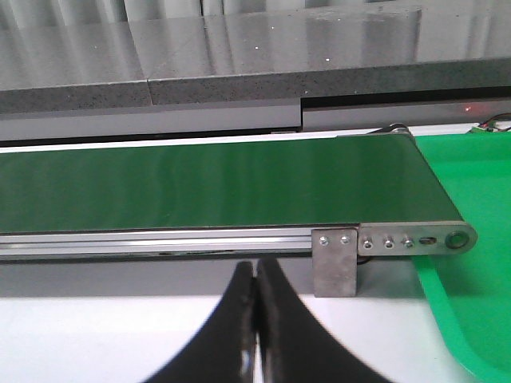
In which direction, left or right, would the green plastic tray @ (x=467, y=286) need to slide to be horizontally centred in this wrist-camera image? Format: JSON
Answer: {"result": "left"}
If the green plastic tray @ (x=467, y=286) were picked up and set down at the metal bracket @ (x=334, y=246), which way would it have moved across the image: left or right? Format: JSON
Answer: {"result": "left"}
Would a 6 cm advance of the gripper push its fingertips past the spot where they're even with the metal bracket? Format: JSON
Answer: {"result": false}
